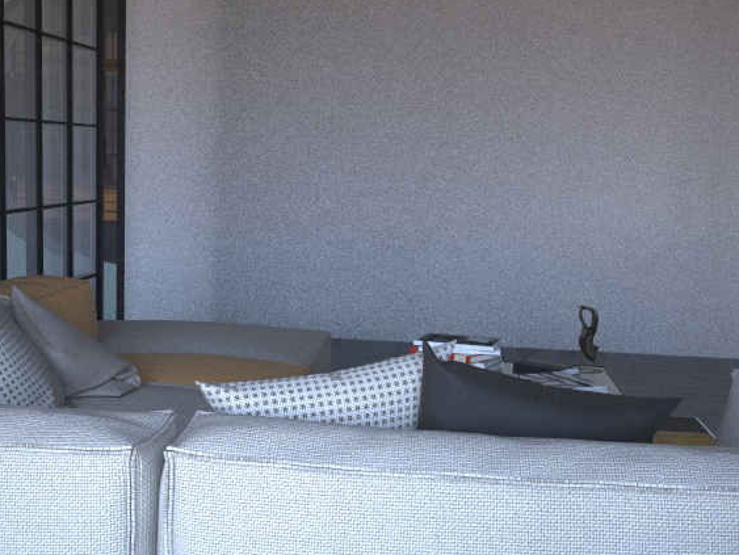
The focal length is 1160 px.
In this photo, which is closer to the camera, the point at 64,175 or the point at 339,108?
the point at 64,175

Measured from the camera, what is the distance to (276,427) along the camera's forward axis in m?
1.84

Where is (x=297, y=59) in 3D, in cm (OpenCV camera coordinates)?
(-42, -126, 683)

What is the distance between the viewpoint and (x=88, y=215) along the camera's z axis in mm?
5801

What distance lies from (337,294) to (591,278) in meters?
1.48

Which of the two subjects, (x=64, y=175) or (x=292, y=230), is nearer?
(x=64, y=175)

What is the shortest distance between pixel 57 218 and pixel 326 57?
215cm

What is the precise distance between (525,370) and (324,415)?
191 cm

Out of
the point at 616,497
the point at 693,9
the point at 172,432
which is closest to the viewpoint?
the point at 616,497

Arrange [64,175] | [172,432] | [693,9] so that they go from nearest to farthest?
[172,432] → [64,175] → [693,9]

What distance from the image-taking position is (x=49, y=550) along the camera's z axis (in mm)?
1753

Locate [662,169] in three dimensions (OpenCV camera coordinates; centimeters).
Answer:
(166, -61, 675)

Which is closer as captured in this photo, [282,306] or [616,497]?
[616,497]

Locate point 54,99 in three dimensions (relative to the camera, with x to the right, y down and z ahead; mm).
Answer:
(-1419, -802, 5244)

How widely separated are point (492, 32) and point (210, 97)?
1.67 metres

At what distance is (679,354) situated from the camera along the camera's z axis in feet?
22.5

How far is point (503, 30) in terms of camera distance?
6734 mm

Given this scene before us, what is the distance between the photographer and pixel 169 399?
3.14 metres

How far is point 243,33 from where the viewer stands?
22.4 ft

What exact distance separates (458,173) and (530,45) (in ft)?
2.69

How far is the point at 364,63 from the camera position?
268 inches

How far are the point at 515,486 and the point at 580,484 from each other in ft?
0.31

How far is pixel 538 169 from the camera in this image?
6798 mm
